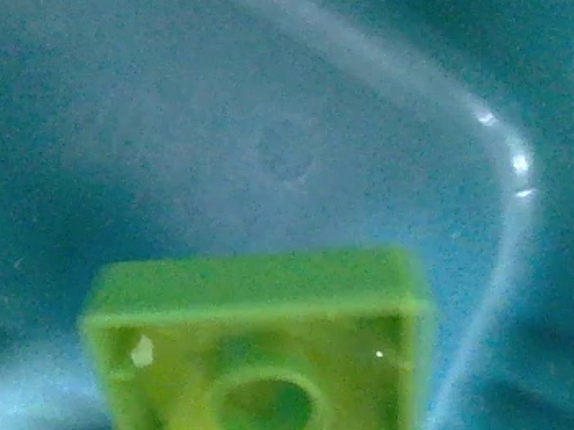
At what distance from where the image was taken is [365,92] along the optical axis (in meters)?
0.129

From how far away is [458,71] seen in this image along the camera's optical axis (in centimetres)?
13.5

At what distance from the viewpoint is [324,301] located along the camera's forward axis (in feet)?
0.198

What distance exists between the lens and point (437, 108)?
0.138m

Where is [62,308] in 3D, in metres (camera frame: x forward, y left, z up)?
(0.109, 0.039, -0.016)

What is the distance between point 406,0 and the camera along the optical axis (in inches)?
4.72

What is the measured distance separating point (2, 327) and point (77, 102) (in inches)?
1.56

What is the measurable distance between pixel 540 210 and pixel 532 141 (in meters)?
0.016

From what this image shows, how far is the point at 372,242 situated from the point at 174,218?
43 mm

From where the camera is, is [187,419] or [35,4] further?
[35,4]

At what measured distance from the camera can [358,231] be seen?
13.3 centimetres

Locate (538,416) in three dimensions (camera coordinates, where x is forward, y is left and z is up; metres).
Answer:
(0.139, -0.056, -0.045)

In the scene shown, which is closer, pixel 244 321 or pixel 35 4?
pixel 244 321

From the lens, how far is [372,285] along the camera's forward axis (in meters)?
0.062

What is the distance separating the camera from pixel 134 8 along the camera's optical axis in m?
0.107

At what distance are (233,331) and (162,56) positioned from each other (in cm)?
6.2

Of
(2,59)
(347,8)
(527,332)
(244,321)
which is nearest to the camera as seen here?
(244,321)
